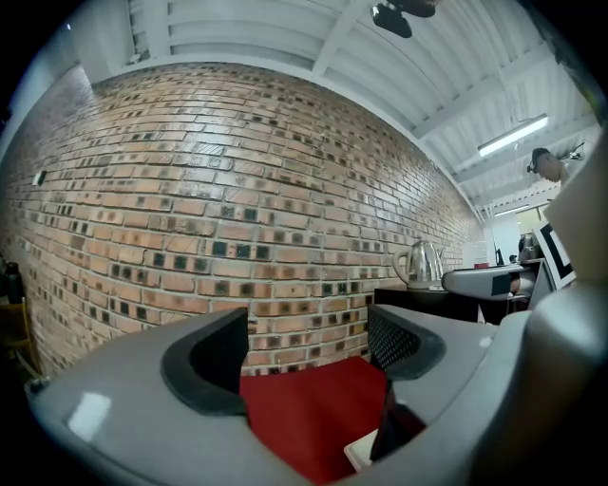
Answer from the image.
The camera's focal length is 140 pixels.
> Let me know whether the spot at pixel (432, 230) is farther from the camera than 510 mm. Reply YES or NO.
YES
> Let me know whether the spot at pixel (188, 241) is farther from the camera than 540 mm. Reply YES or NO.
NO
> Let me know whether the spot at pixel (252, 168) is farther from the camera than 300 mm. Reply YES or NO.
YES
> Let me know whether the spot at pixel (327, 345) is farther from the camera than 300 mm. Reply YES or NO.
YES
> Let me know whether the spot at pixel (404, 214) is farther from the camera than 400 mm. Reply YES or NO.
YES
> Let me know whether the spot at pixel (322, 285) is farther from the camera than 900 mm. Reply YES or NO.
NO
